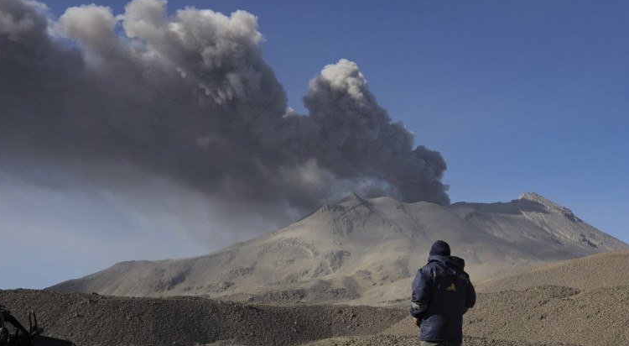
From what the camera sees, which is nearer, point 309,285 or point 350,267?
point 309,285

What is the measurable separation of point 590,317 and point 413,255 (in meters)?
54.9

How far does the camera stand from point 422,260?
75564 mm

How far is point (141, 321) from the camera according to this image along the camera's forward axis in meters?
28.6

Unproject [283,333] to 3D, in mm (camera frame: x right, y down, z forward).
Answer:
(-1533, 7829, 31623)

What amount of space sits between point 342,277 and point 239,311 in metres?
39.6

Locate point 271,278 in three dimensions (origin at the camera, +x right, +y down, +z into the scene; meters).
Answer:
(-5.16, 12.57, 77.49)

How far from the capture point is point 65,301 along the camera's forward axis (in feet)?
95.4

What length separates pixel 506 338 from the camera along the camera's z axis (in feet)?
82.8

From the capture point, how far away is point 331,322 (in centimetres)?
3419

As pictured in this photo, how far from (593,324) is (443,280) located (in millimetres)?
18950

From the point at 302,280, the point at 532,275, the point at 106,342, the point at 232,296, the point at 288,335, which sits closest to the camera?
the point at 106,342

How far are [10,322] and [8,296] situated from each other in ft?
71.6

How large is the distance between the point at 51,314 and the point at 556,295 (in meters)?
21.8

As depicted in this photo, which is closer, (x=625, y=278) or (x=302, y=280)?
(x=625, y=278)

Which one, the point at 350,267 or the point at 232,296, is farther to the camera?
the point at 350,267

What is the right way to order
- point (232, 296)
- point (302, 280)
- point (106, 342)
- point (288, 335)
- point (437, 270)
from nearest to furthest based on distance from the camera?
point (437, 270) < point (106, 342) < point (288, 335) < point (232, 296) < point (302, 280)

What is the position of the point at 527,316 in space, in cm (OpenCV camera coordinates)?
(863, 581, 2650)

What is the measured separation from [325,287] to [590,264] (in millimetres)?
29439

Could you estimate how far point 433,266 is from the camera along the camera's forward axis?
672 centimetres

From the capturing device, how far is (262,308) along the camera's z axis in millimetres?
33580

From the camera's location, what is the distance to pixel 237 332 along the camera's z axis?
99.8 ft

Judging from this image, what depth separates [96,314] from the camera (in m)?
28.3
